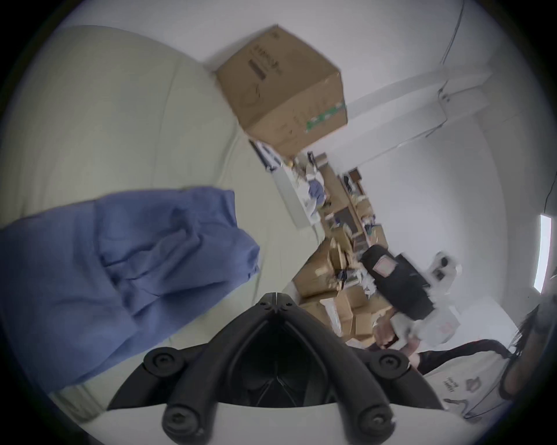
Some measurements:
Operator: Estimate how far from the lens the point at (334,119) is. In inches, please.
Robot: 31.9 inches.
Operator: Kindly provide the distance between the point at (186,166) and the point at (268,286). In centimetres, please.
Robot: About 31.8 centimetres.
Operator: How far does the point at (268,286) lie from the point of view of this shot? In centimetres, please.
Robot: About 36.3 centimetres.
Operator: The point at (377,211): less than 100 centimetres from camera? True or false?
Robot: False.
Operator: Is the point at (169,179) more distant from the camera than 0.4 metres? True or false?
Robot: False.
